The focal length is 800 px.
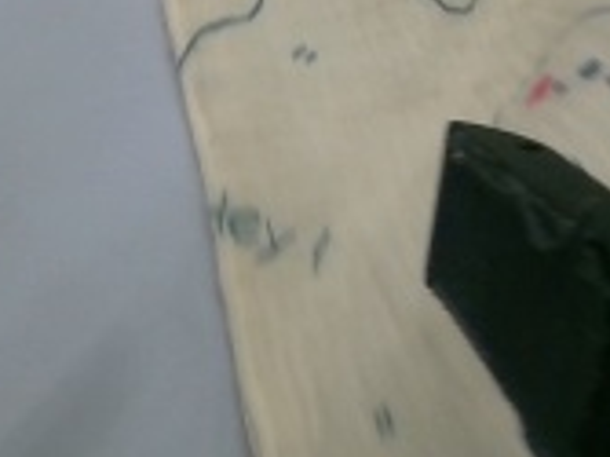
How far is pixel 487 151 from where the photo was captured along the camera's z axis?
0.10 m

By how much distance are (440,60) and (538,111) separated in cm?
2.6

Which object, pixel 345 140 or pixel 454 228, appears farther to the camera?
pixel 345 140

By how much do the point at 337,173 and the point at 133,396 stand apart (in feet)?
0.22

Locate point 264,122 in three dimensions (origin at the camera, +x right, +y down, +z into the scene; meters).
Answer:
(-0.010, -0.025, 0.186)

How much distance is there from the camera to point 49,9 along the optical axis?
18.8cm

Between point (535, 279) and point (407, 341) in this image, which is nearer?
point (535, 279)

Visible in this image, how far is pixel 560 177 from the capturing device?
98mm

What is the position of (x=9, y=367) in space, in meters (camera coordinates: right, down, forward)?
(-0.058, 0.028, 0.151)

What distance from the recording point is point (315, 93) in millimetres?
192

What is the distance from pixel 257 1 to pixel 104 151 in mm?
58

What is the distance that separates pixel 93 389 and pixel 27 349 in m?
0.02

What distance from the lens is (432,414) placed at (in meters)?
0.17

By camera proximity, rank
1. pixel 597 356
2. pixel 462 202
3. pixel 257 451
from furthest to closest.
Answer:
pixel 257 451 → pixel 462 202 → pixel 597 356

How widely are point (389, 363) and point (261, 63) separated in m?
0.08

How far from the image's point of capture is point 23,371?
15.1 cm

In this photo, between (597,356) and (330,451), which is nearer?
(597,356)

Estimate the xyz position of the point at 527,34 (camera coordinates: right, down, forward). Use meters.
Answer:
(0.055, -0.049, 0.212)

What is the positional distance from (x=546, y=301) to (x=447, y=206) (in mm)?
24

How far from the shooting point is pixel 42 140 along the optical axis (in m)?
0.17

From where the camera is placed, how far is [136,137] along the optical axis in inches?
7.00

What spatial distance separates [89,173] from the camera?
6.75 inches

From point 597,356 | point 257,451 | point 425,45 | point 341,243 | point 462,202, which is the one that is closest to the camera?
point 597,356
